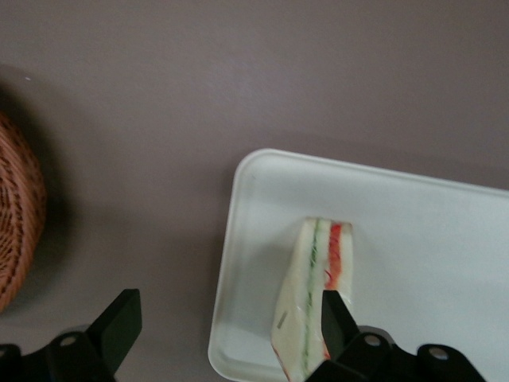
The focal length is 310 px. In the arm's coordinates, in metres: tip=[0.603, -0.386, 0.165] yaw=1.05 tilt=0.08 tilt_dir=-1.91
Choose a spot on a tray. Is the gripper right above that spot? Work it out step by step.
Tray: at (429, 255)
Spot straight below the gripper: (255, 218)
Offset right in the picture ~ 0.180 m
Offset up in the picture ~ -0.039 m
Picture right, in the arm's axes = (cos(yaw), sin(yaw)) = (cos(1.05), sin(1.05)) = (0.498, 0.867)
Picture up, in the arm's axes = (-sin(yaw), cos(yaw)) = (-0.867, 0.498)
Move = offset right * picture right + offset up * picture up = 0.180 * (0.498, 0.867) + (-0.039) * (-0.867, 0.498) = (0.123, 0.137) m
New position = tip + move = (0.603, -0.386) + (0.123, 0.137) = (0.726, -0.249) m
Distance to move = sqrt(0.123**2 + 0.137**2) = 0.184 m
Lined up (within 0.02 m)? 0.184 >= 0.02, so no
